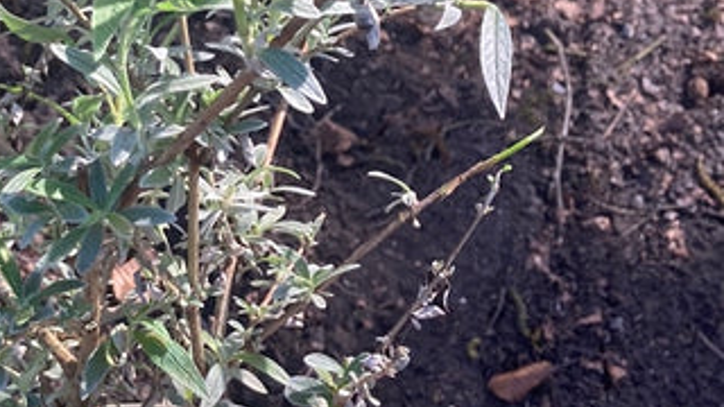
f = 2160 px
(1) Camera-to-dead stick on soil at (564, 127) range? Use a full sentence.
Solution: Measured from the camera, the dead stick on soil at (564, 127) is 1.101 m away.
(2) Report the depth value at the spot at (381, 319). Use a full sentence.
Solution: In this image, the depth of the spot at (381, 319) is roughly 1.061 m.
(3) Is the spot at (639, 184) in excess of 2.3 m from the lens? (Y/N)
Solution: N
